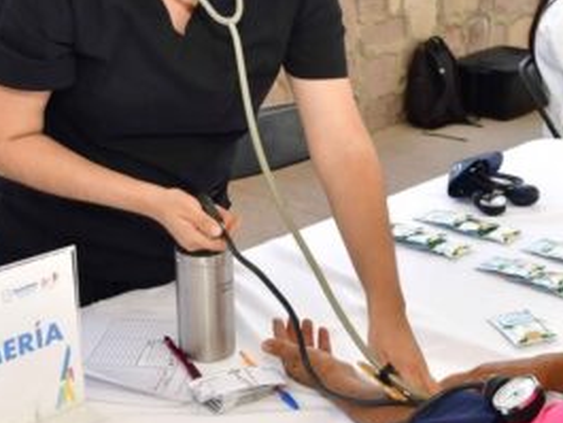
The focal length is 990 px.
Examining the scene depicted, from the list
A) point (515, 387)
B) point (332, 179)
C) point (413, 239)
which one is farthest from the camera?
point (413, 239)

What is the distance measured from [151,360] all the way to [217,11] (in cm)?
44

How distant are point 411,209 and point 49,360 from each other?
88 cm

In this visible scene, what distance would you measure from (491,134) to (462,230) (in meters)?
3.10

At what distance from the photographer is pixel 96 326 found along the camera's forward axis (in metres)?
1.32

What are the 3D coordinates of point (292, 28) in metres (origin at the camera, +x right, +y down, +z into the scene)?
(0.01, -0.25, 1.35)

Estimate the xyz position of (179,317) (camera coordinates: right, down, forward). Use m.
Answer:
(-0.12, 0.13, 1.20)

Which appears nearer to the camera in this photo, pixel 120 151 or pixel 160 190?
pixel 160 190

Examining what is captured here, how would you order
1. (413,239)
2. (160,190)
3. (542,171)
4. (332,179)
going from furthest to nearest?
1. (542,171)
2. (413,239)
3. (332,179)
4. (160,190)

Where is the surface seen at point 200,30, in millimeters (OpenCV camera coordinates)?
(-103, -233, 1282)

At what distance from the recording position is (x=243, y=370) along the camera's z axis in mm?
1170

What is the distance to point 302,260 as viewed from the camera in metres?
1.55

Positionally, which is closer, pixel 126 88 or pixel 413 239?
pixel 126 88

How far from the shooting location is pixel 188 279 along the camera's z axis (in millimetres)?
1157

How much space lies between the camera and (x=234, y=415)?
1.12 meters

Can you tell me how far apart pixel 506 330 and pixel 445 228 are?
40 centimetres

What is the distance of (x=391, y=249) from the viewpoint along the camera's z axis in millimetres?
1315

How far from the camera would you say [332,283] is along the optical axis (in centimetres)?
148

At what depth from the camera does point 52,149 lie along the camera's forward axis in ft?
4.08

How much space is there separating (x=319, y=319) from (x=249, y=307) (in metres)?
0.10

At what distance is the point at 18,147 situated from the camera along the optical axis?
1.25 m

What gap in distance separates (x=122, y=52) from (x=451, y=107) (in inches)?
142

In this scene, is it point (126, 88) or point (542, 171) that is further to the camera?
point (542, 171)
